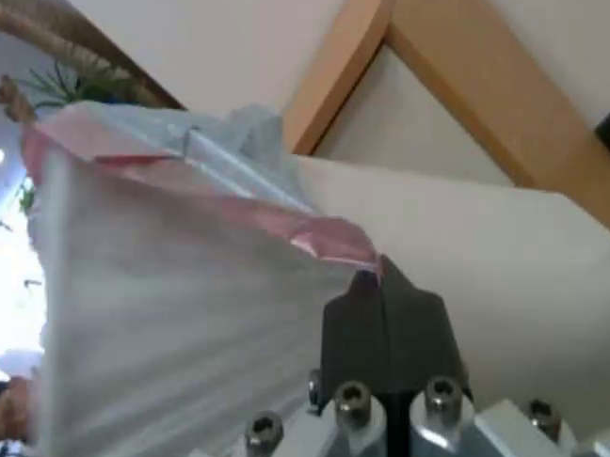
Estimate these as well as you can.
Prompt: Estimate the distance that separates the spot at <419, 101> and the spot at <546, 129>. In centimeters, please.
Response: That's roughly 22.1cm.

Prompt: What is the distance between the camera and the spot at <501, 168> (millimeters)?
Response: It's 389mm away.

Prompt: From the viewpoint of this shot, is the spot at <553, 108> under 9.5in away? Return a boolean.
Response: false

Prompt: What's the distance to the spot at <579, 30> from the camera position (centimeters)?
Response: Roughly 63.1cm.

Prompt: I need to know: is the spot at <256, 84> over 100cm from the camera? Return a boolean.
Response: false

